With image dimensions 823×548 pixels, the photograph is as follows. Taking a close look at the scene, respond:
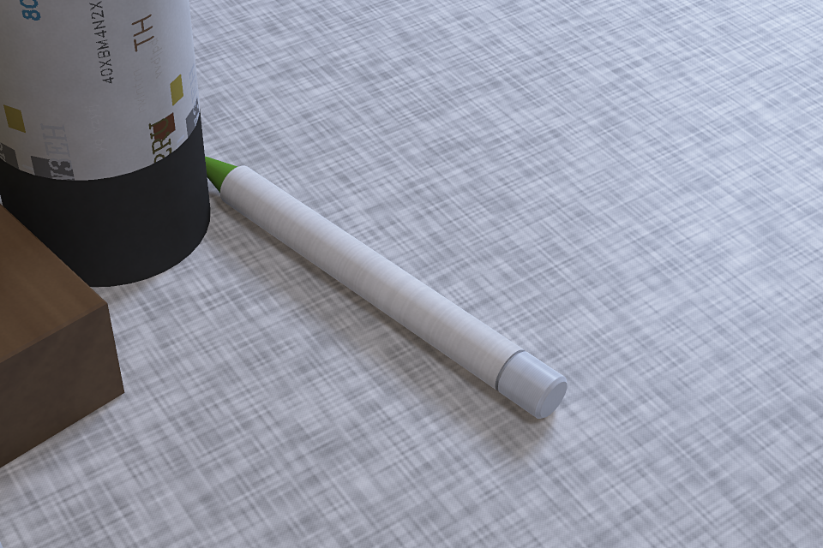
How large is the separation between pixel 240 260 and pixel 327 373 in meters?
0.052

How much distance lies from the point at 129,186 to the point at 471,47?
0.163m

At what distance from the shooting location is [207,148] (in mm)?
416

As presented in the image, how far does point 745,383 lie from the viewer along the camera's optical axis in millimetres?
349

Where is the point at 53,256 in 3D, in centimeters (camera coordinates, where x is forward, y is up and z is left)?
(32.6, 0.4, 9.1)

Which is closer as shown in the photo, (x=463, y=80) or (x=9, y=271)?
(x=9, y=271)

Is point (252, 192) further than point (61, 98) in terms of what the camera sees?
Yes

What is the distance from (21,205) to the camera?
35.4 cm

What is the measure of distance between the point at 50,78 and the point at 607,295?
16.6cm

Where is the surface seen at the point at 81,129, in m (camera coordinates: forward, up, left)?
(0.329, 0.037, 0.085)

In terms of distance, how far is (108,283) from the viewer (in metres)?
0.368

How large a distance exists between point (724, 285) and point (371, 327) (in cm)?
10.6

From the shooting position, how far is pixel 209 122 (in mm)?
426

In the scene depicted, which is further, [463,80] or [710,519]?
[463,80]

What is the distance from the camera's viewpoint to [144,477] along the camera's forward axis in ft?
1.049

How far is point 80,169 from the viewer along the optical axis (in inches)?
13.30

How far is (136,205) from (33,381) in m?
0.063

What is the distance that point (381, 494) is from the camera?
318 mm

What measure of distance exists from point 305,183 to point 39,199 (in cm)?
8.9

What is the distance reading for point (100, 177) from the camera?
1.119ft

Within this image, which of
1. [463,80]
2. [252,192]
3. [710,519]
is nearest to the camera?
[710,519]

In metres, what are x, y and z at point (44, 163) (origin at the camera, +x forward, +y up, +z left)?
(0.338, 0.029, 0.097)

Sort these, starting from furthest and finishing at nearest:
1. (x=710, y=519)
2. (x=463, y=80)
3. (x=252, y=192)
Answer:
(x=463, y=80) > (x=252, y=192) > (x=710, y=519)
